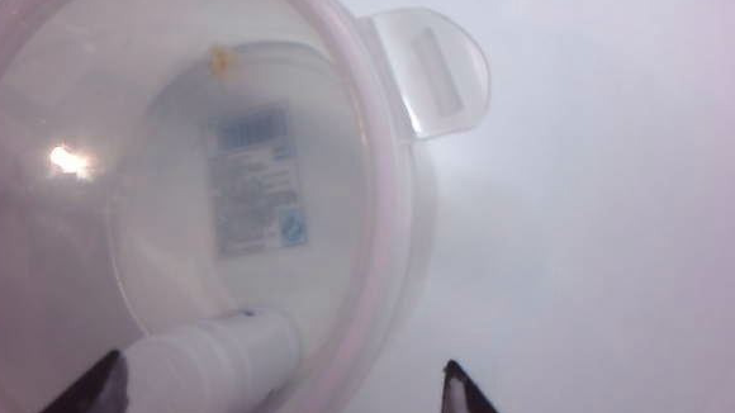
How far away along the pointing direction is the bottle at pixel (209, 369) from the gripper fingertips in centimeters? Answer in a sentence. That'd be 4.0 centimeters.
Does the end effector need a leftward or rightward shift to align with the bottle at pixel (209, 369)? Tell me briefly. Hmm, left.
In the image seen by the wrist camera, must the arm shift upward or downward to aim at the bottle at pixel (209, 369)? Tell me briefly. Down in the wrist-cam view.
